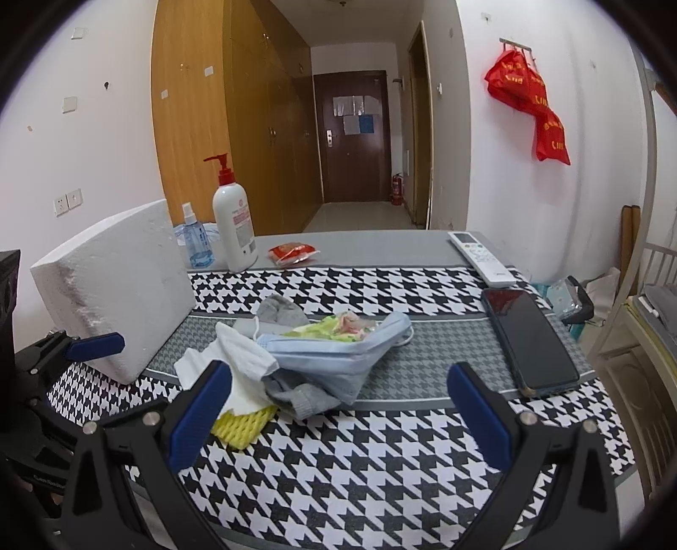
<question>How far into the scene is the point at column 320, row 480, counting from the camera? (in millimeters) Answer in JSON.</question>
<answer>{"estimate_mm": 141}</answer>
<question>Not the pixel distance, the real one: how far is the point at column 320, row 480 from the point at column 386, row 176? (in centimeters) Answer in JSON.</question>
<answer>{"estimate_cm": 388.8}</answer>
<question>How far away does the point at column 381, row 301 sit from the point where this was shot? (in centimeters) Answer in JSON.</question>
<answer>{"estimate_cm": 31.8}</answer>
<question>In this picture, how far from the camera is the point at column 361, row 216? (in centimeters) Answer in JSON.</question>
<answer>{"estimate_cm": 312.6}</answer>
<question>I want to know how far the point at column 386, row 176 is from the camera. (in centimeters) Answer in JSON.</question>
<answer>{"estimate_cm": 352.5}</answer>
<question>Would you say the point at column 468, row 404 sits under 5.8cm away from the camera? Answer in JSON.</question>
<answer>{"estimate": false}</answer>
